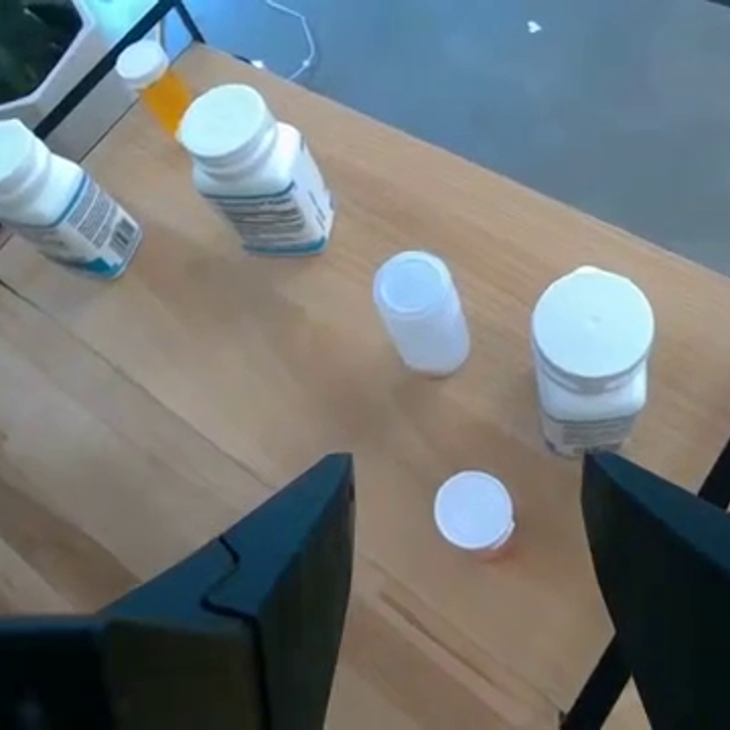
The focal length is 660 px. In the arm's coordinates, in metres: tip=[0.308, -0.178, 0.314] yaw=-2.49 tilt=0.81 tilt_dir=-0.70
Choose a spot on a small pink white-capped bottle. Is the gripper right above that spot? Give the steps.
Small pink white-capped bottle: at (473, 514)
Where the gripper would land: (542, 589)
Error right in the image ≈ -0.017 m
Error up in the image ≈ 0.018 m
Image right, in the arm's axes = (cos(yaw), sin(yaw)) = (cos(-2.49), sin(-2.49)) = (-0.795, -0.606)
Image up, in the arm's axes = (-sin(yaw), cos(yaw)) = (0.606, -0.795)
Move = error right * image right + error up * image up = -0.017 * (-0.795, -0.606) + 0.018 * (0.606, -0.795) = (0.024, -0.004) m
Target = tip + move = (0.308, -0.178) + (0.024, -0.004) = (0.332, -0.182) m
Length of the move = sqrt(0.024^2 + (-0.004)^2) = 0.024 m
Lined up (within 0.02 m)? 0.024 >= 0.02, so no
